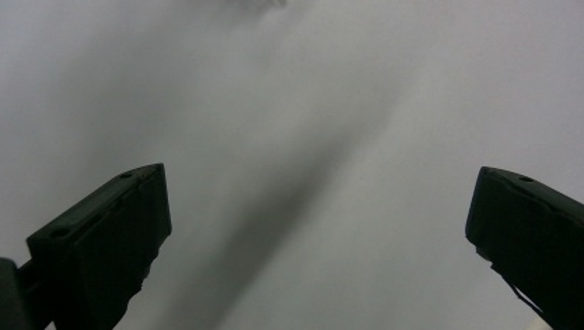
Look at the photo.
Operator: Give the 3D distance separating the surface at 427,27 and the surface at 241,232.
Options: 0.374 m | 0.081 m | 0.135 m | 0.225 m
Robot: 0.135 m
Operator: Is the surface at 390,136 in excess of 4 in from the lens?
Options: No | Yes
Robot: Yes
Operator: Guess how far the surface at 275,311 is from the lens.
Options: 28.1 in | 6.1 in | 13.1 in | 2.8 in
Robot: 6.1 in
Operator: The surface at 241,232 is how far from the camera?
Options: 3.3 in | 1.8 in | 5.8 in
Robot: 5.8 in
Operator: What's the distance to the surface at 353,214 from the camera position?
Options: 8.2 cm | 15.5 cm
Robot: 15.5 cm
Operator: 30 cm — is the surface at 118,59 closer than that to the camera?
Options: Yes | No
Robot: Yes
